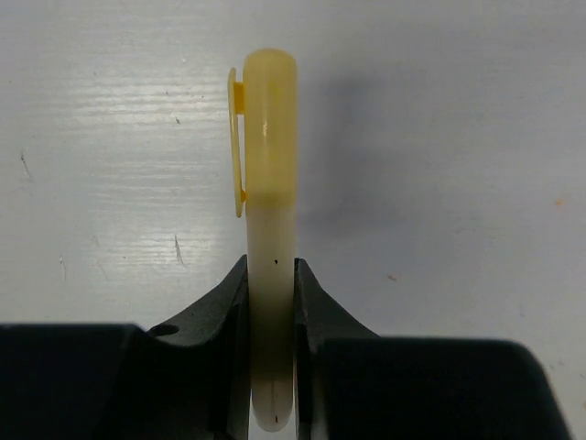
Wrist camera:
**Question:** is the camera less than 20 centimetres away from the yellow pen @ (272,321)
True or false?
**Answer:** True

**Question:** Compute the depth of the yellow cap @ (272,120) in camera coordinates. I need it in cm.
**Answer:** About 9 centimetres from the camera.

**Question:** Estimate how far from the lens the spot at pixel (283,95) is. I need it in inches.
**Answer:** The camera is 4 inches from the spot at pixel (283,95).

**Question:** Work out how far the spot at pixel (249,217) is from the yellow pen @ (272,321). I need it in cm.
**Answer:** Straight line: 3 centimetres.

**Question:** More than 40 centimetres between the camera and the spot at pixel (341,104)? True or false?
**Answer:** False

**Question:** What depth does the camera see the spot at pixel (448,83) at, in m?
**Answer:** About 0.19 metres.

